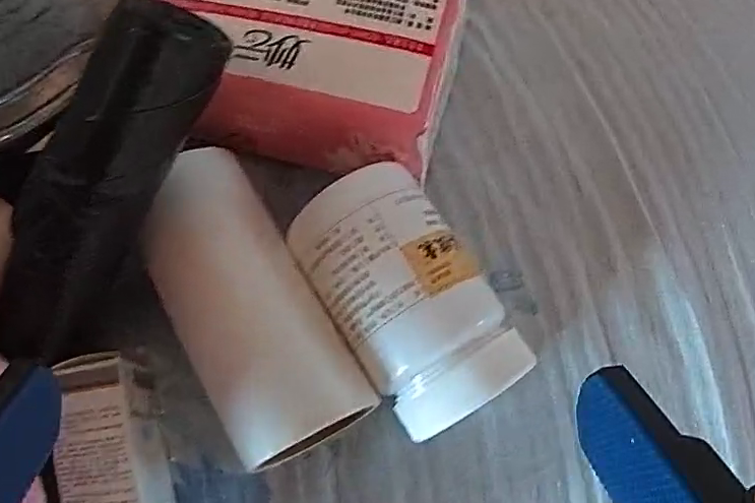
Q: In a NumPy image array indexed as img[row, col] with row 0 at the top, is the row index of the white pill bottle near <394, 277> smaller than that of the white tube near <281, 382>? Return JSON.
A: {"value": "yes"}
Q: Starting a slow downward pan at the top of the picture, which would a viewer see before the other: the white pill bottle near <394, 277> or the white tube? Return JSON.
A: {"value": "the white pill bottle"}
